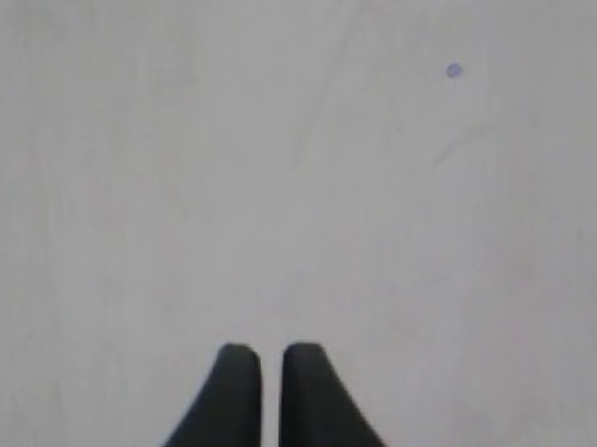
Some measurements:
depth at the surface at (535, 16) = 23.0 cm
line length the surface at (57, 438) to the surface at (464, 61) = 16.4 cm
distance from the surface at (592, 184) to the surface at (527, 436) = 8.5 cm
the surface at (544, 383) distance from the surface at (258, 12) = 14.8 cm
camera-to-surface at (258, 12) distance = 21.9 cm
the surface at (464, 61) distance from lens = 23.1 cm
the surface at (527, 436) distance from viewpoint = 26.4 cm
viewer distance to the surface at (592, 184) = 24.6 cm
